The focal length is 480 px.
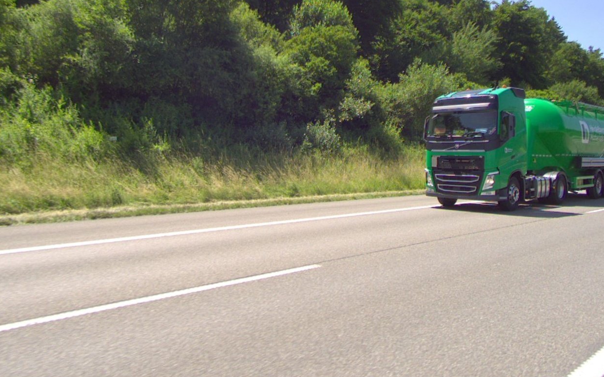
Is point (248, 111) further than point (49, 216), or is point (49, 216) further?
point (248, 111)

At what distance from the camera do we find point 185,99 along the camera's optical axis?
79.1 ft

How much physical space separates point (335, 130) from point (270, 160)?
5.21 metres

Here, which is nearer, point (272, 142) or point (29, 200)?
point (29, 200)

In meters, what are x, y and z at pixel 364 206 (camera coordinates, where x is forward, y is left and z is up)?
(15.78, -1.99, -0.53)

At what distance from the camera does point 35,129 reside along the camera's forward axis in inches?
645

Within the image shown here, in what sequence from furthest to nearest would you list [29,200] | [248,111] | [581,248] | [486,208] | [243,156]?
[248,111], [243,156], [486,208], [29,200], [581,248]

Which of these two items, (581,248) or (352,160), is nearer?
(581,248)

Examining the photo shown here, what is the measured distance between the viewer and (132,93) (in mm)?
23105

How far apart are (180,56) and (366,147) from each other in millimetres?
11631

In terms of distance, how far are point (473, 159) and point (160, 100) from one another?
43.6 feet

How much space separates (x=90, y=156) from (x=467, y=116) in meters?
13.3

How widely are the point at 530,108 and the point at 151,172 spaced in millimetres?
12985

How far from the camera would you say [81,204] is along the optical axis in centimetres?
1377

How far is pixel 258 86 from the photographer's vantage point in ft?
80.0

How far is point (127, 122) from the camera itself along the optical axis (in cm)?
1884

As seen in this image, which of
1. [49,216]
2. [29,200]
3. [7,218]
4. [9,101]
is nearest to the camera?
[7,218]

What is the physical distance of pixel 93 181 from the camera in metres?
15.6

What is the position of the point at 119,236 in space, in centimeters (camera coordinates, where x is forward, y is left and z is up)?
(904, 349, -89)

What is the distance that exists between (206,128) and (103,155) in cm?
701

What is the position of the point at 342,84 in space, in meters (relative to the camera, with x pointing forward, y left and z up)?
(29.83, -2.46, 6.19)

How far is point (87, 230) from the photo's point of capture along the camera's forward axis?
32.5ft

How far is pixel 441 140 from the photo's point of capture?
1593cm
